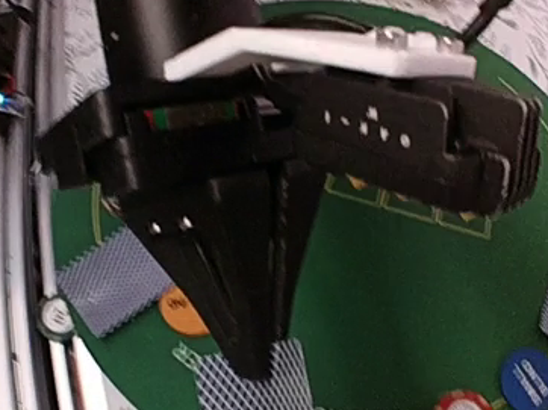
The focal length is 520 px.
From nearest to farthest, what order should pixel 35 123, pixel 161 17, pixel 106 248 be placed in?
1. pixel 161 17
2. pixel 106 248
3. pixel 35 123

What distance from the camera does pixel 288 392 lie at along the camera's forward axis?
0.587 feet

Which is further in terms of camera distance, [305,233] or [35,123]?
[35,123]

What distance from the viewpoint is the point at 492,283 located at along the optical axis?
35.9 centimetres

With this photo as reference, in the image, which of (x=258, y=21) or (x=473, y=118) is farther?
(x=258, y=21)

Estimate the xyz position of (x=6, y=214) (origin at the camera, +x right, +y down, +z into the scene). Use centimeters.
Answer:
(-21.7, 0.5, 38.1)

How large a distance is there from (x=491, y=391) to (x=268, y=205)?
25.1 cm

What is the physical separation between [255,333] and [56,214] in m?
0.270

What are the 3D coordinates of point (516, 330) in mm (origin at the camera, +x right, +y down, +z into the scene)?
(176, 89, 339)

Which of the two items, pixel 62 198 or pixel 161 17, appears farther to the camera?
pixel 62 198

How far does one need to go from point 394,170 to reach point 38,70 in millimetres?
472

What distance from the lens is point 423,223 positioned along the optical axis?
386mm

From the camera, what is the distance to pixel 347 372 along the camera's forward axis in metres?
0.321

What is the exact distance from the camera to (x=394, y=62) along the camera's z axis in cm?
9.8

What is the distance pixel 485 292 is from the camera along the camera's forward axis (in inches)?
13.95

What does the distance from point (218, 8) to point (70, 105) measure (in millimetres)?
339

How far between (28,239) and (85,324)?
0.093 m

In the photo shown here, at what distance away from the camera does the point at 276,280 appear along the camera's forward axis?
167mm

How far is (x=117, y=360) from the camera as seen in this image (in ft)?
1.047

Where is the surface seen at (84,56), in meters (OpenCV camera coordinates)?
(-0.191, -0.151, 0.484)

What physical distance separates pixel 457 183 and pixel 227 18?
3.78 inches

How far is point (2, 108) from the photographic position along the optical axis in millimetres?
426

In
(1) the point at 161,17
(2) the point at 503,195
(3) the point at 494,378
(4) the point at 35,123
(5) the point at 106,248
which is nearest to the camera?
(2) the point at 503,195
